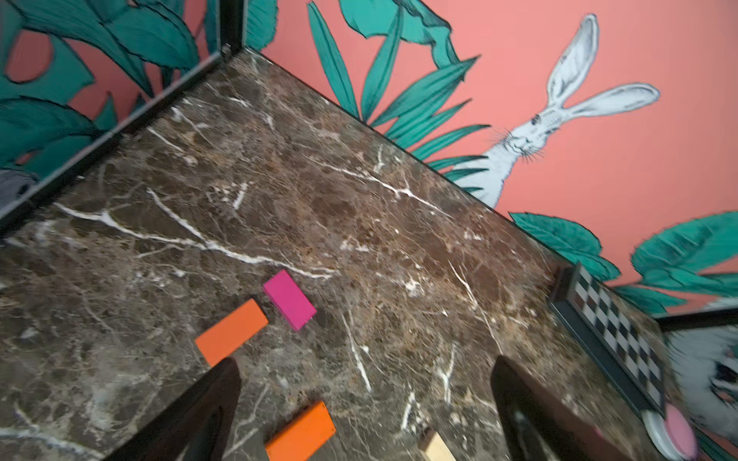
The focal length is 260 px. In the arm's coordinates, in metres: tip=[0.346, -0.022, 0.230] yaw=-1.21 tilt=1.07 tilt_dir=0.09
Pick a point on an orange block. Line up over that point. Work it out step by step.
Orange block: at (242, 324)
Going straight down, the gripper lands at: (267, 382)
Error right in the image: about -0.035 m
Error up in the image: about 0.047 m
Image right, in the arm's axes = (cos(yaw), sin(yaw)) = (cos(-1.21), sin(-1.21)) = (0.353, -0.936)
Image up, in the arm's axes = (-sin(yaw), cos(yaw)) = (0.936, 0.353)
Move = error right * image right + error up * image up = -0.035 * (0.353, -0.936) + 0.047 * (0.936, 0.353) = (0.032, 0.049) m
Goal = tip + move = (0.346, -0.022) + (0.032, 0.049) = (0.378, 0.027) m
Distance to move = sqrt(0.032^2 + 0.049^2) = 0.059 m
Lined up already (within 0.02 m)? 0.059 >= 0.02, so no
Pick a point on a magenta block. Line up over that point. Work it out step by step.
Magenta block: at (283, 290)
Going straight down, the gripper lands at: (267, 382)
Error right in the image: about -0.001 m
Error up in the image: about 0.084 m
Image right, in the arm's axes = (cos(yaw), sin(yaw)) = (cos(-1.21), sin(-1.21)) = (0.353, -0.936)
Image up, in the arm's axes = (-sin(yaw), cos(yaw)) = (0.936, 0.353)
Move = error right * image right + error up * image up = -0.001 * (0.353, -0.936) + 0.084 * (0.936, 0.353) = (0.078, 0.031) m
Goal = tip + move = (0.346, -0.022) + (0.078, 0.031) = (0.424, 0.009) m
Distance to move = sqrt(0.078^2 + 0.031^2) = 0.084 m
Lined up already (within 0.02 m)? 0.084 >= 0.02, so no
